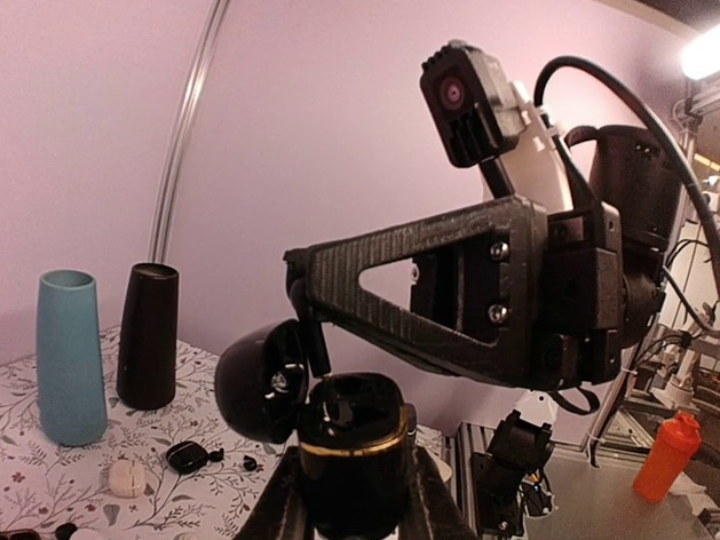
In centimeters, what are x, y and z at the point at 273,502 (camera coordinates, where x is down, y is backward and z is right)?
(4.7, -6.8, -1.7)

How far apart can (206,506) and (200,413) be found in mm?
200

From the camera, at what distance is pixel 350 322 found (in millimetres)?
114

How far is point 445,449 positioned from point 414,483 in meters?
0.651

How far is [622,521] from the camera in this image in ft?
1.476

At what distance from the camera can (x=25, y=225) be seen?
1.491 feet

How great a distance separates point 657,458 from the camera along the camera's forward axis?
512mm

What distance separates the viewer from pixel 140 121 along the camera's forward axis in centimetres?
64.5

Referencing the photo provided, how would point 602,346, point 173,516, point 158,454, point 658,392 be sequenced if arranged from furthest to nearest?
point 658,392 → point 158,454 → point 173,516 → point 602,346

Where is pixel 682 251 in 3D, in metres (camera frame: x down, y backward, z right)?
(-0.035, -0.592, 0.641)

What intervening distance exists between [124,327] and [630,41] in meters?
1.040

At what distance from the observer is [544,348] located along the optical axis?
119 mm

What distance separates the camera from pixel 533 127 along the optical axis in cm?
15.1

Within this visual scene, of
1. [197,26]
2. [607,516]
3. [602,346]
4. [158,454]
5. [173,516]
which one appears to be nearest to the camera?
[602,346]

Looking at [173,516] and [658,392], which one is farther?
[658,392]

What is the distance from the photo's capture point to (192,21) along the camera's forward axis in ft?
2.197

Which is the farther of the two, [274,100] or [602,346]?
[274,100]

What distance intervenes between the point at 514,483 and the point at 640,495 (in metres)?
0.325

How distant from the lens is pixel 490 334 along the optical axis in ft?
0.404

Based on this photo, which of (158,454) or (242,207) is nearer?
(158,454)

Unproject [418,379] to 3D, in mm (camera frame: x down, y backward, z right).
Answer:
(214, -740, 115)

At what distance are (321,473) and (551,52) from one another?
79.6cm

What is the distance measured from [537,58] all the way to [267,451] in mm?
816
